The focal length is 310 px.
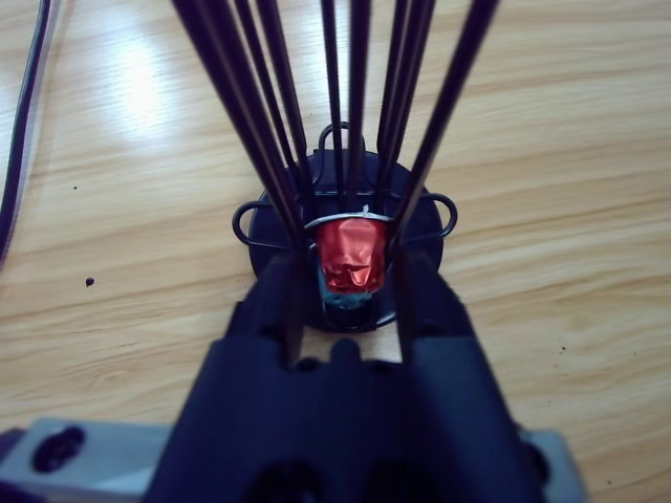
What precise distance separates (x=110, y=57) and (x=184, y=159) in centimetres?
10.8

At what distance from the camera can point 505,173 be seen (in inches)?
7.62

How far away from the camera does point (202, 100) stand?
20.6 cm

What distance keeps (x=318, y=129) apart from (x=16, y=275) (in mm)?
199

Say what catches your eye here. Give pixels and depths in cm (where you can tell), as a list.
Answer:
- black cable [22,126]
- red capsule [352,254]: 9.1 cm

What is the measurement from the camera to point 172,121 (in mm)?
202

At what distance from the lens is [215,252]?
0.179 meters

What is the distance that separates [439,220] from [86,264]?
202 mm

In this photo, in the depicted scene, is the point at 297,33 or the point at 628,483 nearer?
the point at 628,483

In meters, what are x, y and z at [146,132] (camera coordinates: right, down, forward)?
(-0.127, -0.086, 0.199)

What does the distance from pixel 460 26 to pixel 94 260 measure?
29.0cm

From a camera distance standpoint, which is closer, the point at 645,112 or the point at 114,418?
the point at 114,418

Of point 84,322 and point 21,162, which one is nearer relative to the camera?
point 84,322

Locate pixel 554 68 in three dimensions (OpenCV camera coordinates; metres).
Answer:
(0.147, -0.139, 0.215)

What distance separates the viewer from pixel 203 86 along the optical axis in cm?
20.9

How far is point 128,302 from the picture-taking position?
0.561 feet

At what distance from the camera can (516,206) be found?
0.615 feet

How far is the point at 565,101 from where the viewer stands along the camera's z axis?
20.8 centimetres
